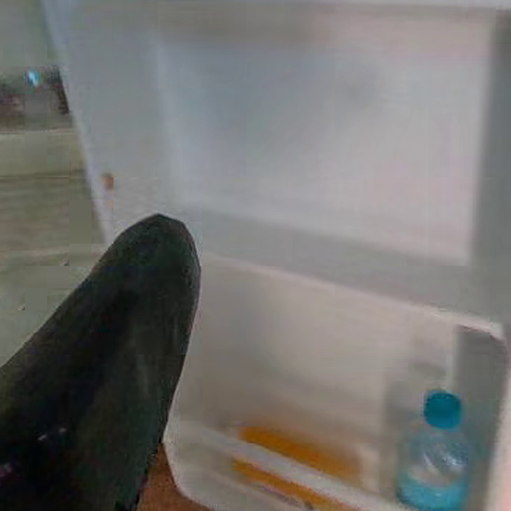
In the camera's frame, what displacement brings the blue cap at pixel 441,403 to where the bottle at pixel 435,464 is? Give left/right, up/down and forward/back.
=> left: 0.2 centimetres; down: 5.3 centimetres; forward: 1.3 centimetres
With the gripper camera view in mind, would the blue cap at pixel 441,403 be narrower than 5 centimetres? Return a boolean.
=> true
